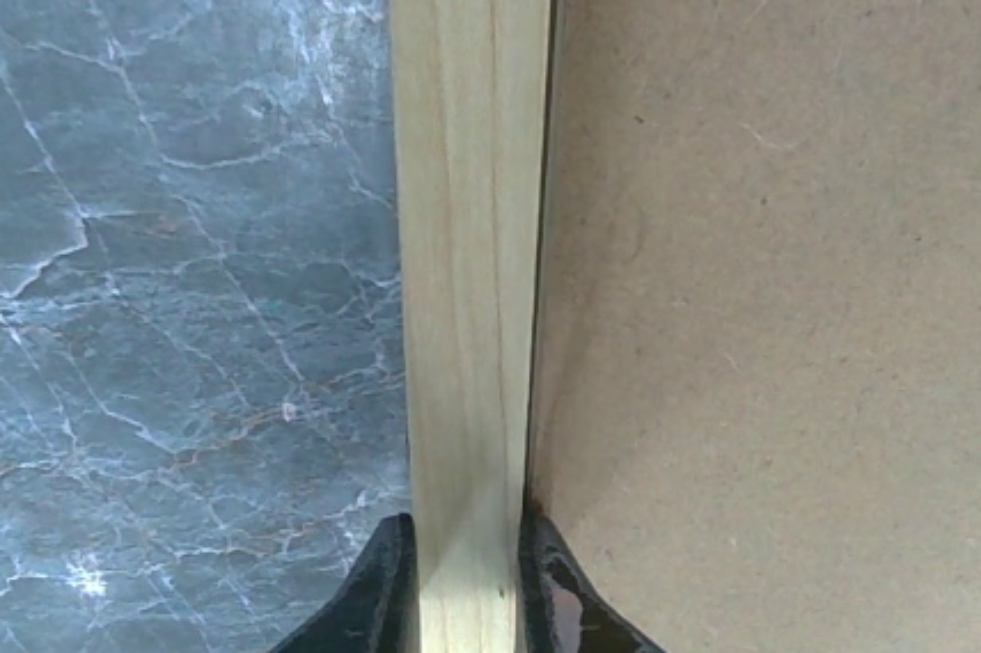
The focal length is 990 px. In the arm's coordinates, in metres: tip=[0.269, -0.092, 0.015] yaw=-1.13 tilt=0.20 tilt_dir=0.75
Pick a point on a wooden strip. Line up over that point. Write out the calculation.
Wooden strip: pixel (471, 436)
Going straight down, the gripper lands at: (470, 541)
Error right in the image ≈ 0.001 m
Error up in the image ≈ 0.023 m
Image right, in the arm's axes = (cos(yaw), sin(yaw)) = (cos(-1.13), sin(-1.13)) = (0.427, -0.904)
Image up, in the arm's axes = (-sin(yaw), cos(yaw)) = (0.904, 0.427)
Move = error right * image right + error up * image up = 0.001 * (0.427, -0.904) + 0.023 * (0.904, 0.427) = (0.021, 0.009) m
Target = tip + move = (0.269, -0.092) + (0.021, 0.009) = (0.290, -0.083) m
Length of the move = sqrt(0.021^2 + 0.009^2) = 0.023 m
Already lined up (within 0.02 m)? 0.023 >= 0.02, so no
